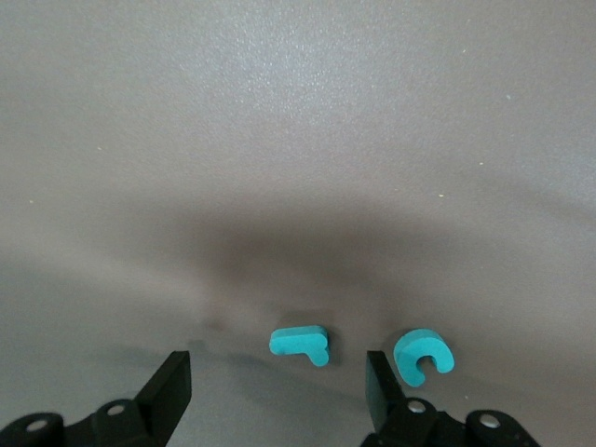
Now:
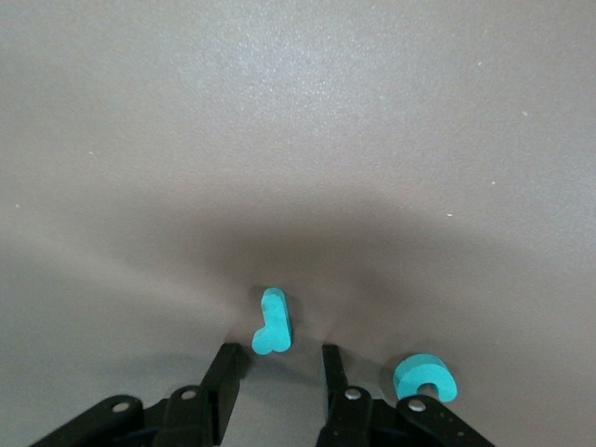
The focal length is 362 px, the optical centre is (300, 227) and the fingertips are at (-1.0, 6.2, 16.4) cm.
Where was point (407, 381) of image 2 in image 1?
[407, 354]
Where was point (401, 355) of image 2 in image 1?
[401, 330]
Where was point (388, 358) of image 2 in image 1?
[388, 334]
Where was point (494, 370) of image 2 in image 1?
[488, 341]
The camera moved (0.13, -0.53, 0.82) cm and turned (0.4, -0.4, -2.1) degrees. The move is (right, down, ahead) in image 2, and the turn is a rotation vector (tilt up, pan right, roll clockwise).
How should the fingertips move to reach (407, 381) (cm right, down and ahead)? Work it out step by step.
Match in image 1: (407, 354)
Lens distortion: small
Without the rotation = (407, 354) rotated by (-0.4, 0.4, 2.1) degrees = (405, 361)
Parallax in y = 361 - 381 = -20 px
Pixels from centre = 361 - 227 = 134 px
Depth = (focal length × move down - pixels from centre × move ahead) / parallax = (362 × (-0.53) - 134 × 0.82) / (-20) = (-191.86 - 109.88) / (-20) = -301.74 / (-20) = 15.1 cm
Right of the camera = (x - centre x) × depth / focal length = (407 - 300) × 15.1 / 362 = 4.5 cm
Down from the camera = (y - centre y) × depth / focal length = (381 - 227) × 15.1 / 362 = 6.4 cm
From the fingertips = (right, down, depth) - fingertips = (4.5, 6.4, 15.1) - (-1.0, 6.2, 16.4) = (5.5, 0.2, -1.3) cm
If I closed now, would that point be between the fingertips? no
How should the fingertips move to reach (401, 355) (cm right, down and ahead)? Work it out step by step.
Match in image 1: (401, 330)
Lens distortion: small
Without the rotation = (401, 330) rotated by (-0.4, 0.4, 2.1) degrees = (400, 337)
Parallax in y = 337 - 355 = -18 px
Pixels from centre = 337 - 227 = 110 px
Depth = (focal length × move down - pixels from centre × move ahead) / parallax = (362 × (-0.53) - 110 × 0.82) / (-18) = (-191.86 - 90.2) / (-18) = -282.06 / (-18) = 15.7 cm
Right of the camera = (x - centre x) × depth / focal length = (401 - 300) × 15.7 / 362 = 4.4 cm
Down from the camera = (y - centre y) × depth / focal length = (355 - 227) × 15.7 / 362 = 5.6 cm
From the fingertips = (right, down, depth) - fingertips = (4.4, 5.6, 15.7) - (-1.0, 6.2, 16.4) = (5.4, -0.6, -0.7) cm
If I closed now, would that point be between the fingertips? no
